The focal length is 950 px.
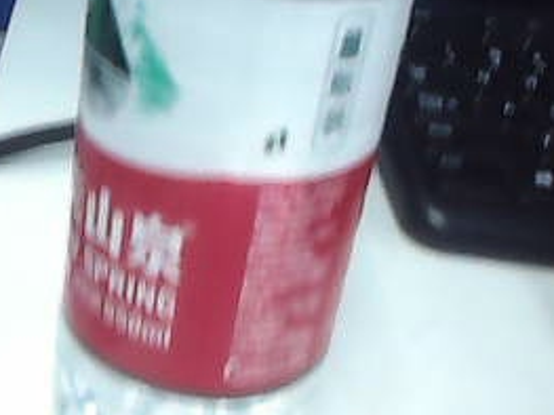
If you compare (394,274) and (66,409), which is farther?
(394,274)

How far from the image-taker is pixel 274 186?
6.89 inches

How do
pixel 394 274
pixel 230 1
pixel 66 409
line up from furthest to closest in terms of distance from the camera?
pixel 394 274 → pixel 66 409 → pixel 230 1

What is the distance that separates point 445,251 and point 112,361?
157 millimetres

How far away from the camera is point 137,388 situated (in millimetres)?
201

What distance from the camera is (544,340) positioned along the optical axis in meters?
0.297

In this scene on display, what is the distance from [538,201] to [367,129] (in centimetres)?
16.7

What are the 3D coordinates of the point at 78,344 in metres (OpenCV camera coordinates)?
(-0.043, 0.029, 0.205)

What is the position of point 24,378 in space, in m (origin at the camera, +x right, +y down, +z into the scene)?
(-0.064, 0.044, 0.243)

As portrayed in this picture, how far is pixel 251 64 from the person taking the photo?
16.2cm

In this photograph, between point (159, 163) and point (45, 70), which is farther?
point (45, 70)

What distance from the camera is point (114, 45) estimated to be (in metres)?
0.167

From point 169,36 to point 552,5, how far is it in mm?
442

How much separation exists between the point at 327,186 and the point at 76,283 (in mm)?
58

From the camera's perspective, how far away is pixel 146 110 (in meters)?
0.169

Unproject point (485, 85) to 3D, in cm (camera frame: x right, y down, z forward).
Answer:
(8.2, -4.9, 38.4)

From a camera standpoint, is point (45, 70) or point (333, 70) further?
point (45, 70)

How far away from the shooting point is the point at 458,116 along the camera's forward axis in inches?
14.29

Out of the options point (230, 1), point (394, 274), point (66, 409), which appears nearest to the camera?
point (230, 1)

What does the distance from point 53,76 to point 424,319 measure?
18.0cm

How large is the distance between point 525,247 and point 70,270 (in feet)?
0.573

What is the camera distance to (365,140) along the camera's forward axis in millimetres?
183

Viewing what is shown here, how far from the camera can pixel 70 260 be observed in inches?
7.94
